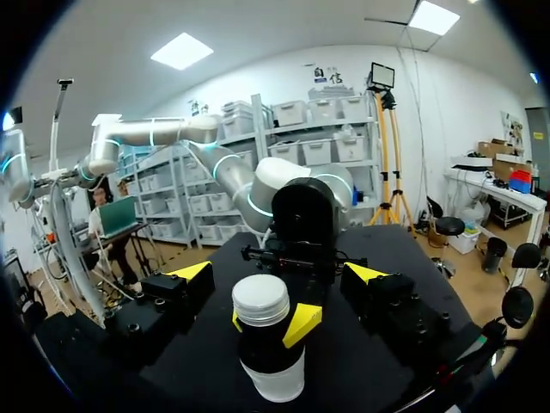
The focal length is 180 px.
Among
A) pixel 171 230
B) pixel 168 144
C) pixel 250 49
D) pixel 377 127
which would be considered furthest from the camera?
pixel 171 230

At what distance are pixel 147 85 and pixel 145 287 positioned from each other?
3176 millimetres

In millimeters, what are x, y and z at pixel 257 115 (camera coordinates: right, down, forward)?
(-220, -880, 1689)

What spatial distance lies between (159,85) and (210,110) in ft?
3.361

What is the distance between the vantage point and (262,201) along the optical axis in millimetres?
363

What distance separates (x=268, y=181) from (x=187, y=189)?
2.188m

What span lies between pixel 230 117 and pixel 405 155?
2099 millimetres

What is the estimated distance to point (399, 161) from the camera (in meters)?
1.566

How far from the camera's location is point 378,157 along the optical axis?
5.015 feet

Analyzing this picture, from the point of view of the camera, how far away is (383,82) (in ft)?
3.655

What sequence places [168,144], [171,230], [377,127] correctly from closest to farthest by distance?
[168,144] < [377,127] < [171,230]

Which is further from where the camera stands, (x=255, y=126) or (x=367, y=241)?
(x=255, y=126)

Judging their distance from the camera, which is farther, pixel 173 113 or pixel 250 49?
pixel 173 113

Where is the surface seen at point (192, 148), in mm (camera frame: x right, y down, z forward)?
(-297, -186, 557)

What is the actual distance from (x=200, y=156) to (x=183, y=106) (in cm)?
270.6

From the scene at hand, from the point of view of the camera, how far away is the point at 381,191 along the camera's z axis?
5.566ft

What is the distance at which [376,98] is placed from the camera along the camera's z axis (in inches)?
48.24

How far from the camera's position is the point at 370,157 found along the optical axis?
1577mm

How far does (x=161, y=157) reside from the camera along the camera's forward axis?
2190mm

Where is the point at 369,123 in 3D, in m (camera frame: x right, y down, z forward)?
(0.891, -0.773, 1.497)

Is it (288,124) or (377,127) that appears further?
(288,124)

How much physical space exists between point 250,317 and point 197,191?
2577mm

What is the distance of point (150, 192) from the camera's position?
230.7 centimetres
